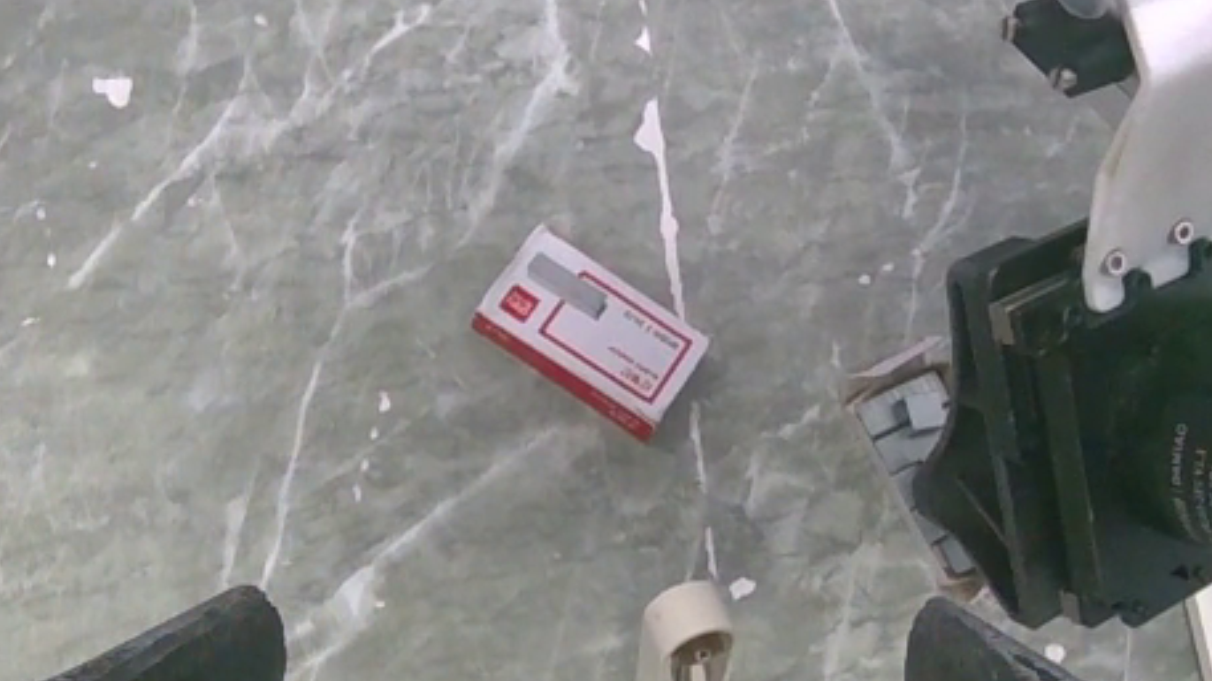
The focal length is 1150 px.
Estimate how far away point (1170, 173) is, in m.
0.243
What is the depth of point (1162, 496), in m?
0.255
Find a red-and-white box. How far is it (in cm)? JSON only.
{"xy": [566, 316], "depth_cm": 36.7}
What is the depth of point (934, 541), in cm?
38.6
